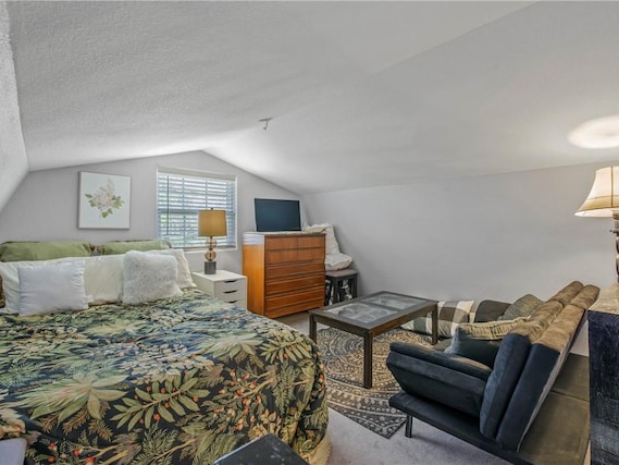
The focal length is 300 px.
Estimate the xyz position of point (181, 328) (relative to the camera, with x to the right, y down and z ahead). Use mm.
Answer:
(-810, 605, 1901)

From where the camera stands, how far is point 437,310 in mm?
3198

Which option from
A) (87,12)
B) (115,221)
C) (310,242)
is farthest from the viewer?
(310,242)

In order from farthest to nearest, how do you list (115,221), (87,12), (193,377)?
1. (115,221)
2. (193,377)
3. (87,12)

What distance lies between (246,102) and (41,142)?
1269 millimetres

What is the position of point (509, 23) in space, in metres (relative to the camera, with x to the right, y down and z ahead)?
(1.02, -1.06, 1.51)

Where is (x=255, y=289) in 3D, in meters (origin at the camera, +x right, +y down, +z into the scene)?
(-0.72, 0.75, 3.97)

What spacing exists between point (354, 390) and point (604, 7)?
2.65 meters

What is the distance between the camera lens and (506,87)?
76.2 inches

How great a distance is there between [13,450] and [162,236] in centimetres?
302

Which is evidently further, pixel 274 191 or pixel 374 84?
pixel 274 191

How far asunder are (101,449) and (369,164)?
10.4 ft

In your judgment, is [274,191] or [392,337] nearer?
[392,337]

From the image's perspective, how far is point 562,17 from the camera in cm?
143

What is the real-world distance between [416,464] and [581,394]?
3.25 ft

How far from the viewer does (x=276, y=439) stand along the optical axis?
0.41m

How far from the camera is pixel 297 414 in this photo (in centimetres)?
162

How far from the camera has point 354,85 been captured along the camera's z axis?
7.23 ft

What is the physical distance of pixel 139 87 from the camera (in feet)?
4.60

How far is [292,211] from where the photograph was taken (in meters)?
4.77

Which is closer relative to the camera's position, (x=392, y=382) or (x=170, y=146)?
(x=392, y=382)

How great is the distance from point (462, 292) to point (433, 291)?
0.36 meters

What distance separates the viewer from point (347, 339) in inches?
129
